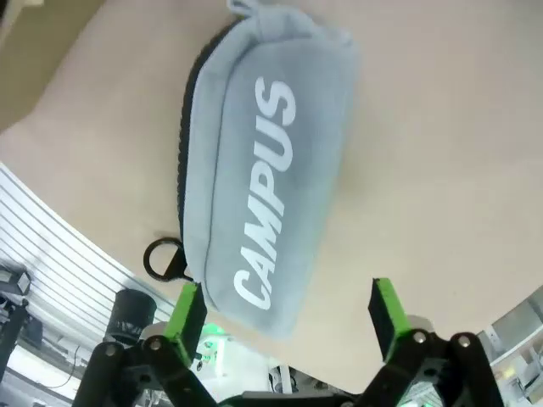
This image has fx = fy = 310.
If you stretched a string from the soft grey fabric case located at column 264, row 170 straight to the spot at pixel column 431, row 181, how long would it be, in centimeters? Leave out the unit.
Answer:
16.9
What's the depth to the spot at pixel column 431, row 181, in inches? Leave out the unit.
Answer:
9.7
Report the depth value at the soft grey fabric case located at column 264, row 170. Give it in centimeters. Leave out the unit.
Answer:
16.4
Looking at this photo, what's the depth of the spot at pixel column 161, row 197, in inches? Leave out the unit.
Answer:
9.2
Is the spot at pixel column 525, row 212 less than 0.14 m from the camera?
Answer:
Nope.
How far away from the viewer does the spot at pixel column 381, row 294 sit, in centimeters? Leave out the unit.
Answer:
13.0
